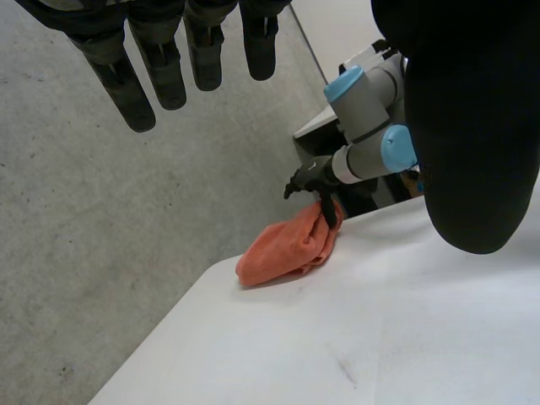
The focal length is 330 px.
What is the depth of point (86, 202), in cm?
71.7
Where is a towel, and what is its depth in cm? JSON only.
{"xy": [299, 244], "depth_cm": 57.9}
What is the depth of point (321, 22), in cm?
231.8
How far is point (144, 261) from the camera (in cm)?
79.2
